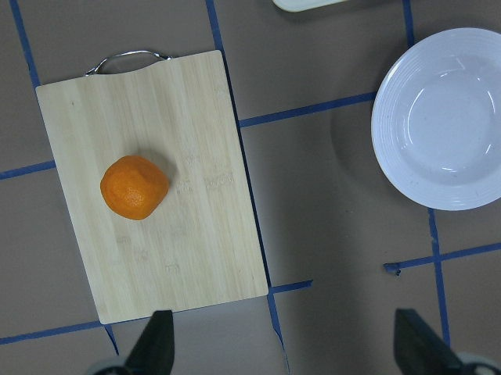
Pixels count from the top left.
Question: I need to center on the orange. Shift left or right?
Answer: left

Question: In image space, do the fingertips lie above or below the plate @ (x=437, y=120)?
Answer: below

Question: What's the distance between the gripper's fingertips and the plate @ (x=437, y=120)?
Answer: 41.5 cm

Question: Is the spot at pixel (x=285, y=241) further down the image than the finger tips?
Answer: no

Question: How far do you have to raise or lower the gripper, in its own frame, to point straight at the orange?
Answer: 3.1 cm up

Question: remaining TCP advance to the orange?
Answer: 26.6 cm

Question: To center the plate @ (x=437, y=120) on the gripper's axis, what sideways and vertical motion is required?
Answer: 22.6 cm right, 11.1 cm up

